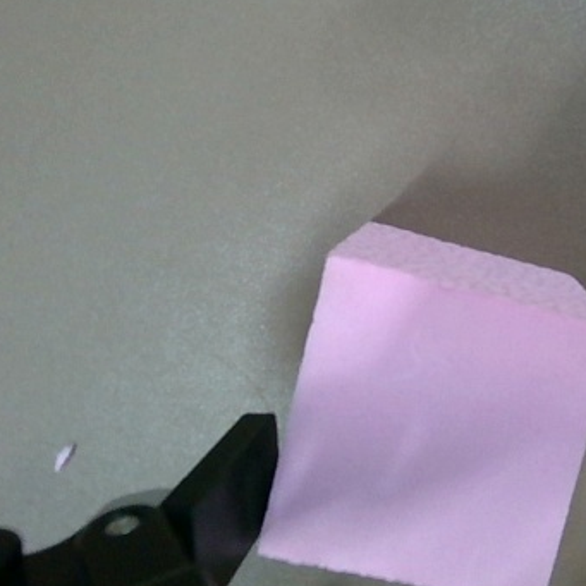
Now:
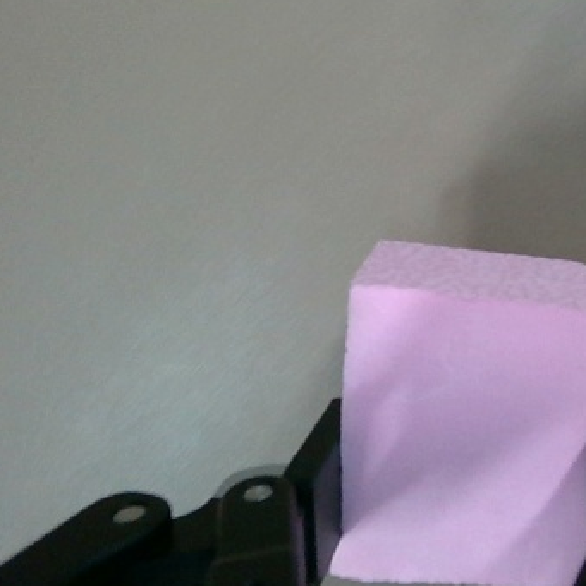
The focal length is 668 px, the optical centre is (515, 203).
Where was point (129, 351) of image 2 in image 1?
[356, 68]
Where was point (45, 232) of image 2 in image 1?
out of view
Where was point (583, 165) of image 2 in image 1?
out of view
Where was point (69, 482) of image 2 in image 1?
[281, 246]
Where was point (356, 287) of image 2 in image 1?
moved
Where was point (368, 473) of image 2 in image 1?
moved
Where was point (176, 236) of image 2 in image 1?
out of view
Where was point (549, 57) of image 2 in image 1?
out of view
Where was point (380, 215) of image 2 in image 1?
out of view
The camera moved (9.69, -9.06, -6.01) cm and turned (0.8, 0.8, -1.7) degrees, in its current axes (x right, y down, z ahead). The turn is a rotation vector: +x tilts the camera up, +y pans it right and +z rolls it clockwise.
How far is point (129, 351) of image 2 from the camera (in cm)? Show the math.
In image 1: (356, 68)
Lens distortion: small
With the camera's turn undone = (356, 68) rotated by (-0.8, -0.8, 1.7) degrees = (351, 72)
Disparity in y = 72 - 351 = -279 px
Pixels from centre = 72 - 203 = -131 px
Depth = (focal length * move down - pixels from centre * move ahead) / disparity = (668 * (-9.06) - (-131) * (-6.01)) / (-279) = (-6052.08 - 787.31) / (-279) = -6839.39 / (-279) = 24.5 cm
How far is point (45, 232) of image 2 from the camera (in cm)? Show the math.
In image 1: out of view, so can't triangulate
Depth by eye ~ 23.9 cm
